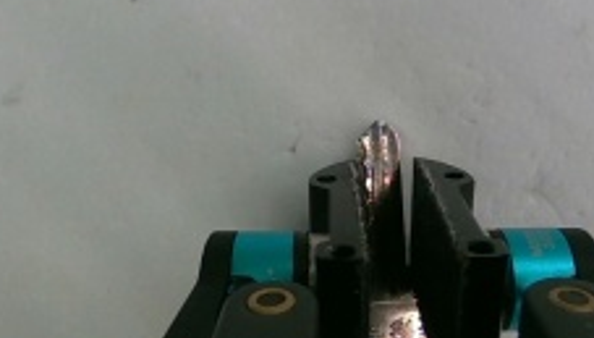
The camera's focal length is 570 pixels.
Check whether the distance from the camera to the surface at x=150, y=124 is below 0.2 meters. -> Yep.
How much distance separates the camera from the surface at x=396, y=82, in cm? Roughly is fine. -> ~11 centimeters.
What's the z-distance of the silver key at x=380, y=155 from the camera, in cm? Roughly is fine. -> ~10 centimeters.
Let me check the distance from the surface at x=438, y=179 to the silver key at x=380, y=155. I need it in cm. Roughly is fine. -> ~2 centimeters.
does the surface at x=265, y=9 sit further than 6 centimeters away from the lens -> Yep.
